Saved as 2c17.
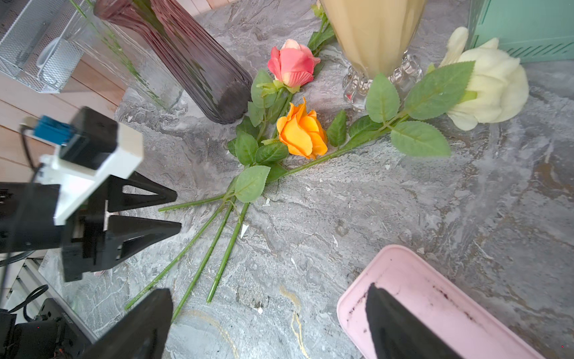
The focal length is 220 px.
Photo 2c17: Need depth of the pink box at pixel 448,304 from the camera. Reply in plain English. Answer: Looks like 187 millimetres.
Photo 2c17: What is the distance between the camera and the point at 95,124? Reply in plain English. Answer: Approximately 149 millimetres.
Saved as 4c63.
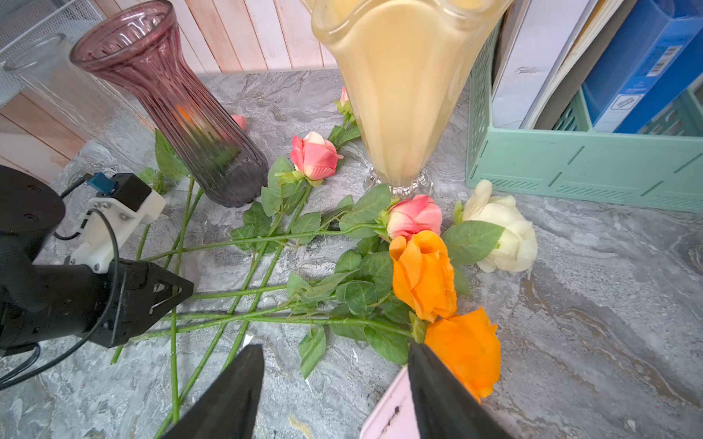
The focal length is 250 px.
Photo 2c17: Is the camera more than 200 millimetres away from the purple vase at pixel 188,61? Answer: yes
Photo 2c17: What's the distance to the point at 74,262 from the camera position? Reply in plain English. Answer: It's roughly 181 millimetres from the lens.
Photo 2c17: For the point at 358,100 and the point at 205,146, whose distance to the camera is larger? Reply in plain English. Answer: My answer is the point at 205,146.
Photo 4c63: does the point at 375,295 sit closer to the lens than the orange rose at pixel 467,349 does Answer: no
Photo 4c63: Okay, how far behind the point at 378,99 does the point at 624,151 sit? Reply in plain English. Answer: My estimate is 44 millimetres.
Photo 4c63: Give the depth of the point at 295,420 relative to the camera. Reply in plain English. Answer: Roughly 242 millimetres.
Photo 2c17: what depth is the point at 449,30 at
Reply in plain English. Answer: Approximately 291 millimetres.
